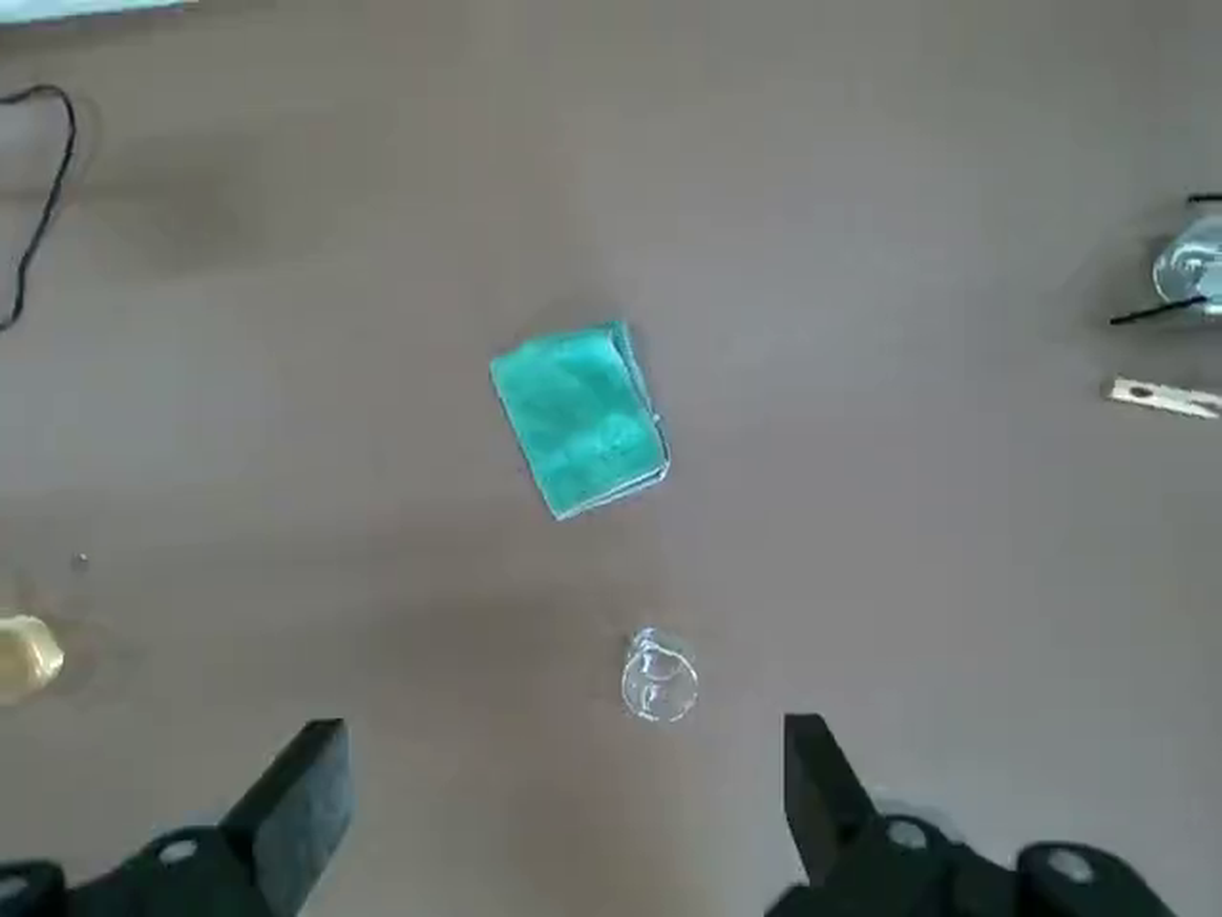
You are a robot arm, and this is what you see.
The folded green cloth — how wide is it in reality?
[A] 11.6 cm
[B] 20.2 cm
[A]

